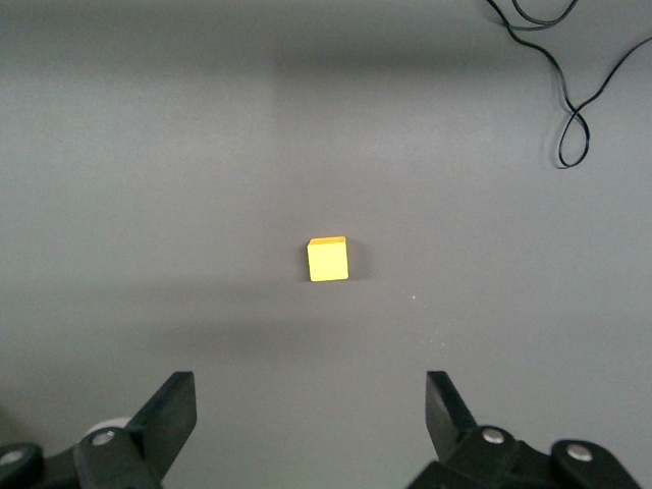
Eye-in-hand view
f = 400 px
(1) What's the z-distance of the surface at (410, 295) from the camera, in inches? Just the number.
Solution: 23.0
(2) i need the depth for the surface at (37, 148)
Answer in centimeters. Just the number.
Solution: 55.7
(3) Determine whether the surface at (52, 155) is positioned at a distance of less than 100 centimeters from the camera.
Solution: Yes.
